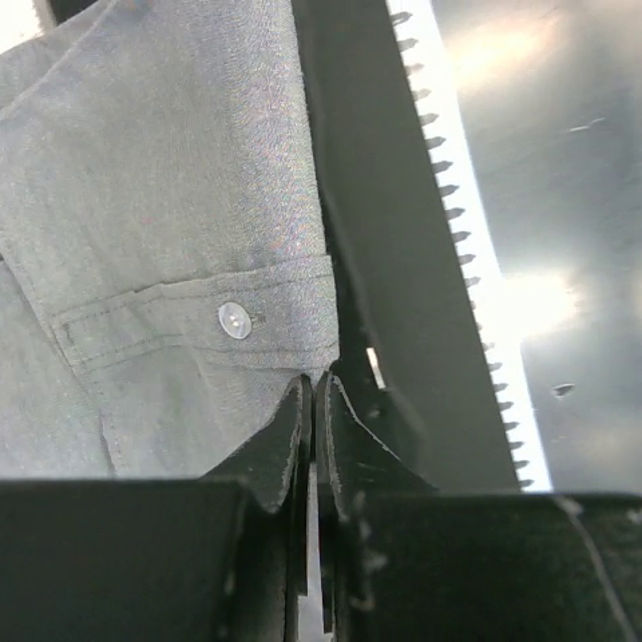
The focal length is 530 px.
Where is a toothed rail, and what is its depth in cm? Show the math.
Position in the image: (474, 266)
Opposite edges: (456, 248), (491, 239)
Apparent span = √((491 − 456)² + (248 − 239)²) = 36 px
Real span ≈ 1.7 cm
Distance = focal length × real span / apparent span = 530 × 1.7 / 36 = 25.0 cm
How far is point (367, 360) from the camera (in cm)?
25.6
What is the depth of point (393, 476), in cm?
8.0
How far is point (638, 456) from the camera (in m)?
0.259
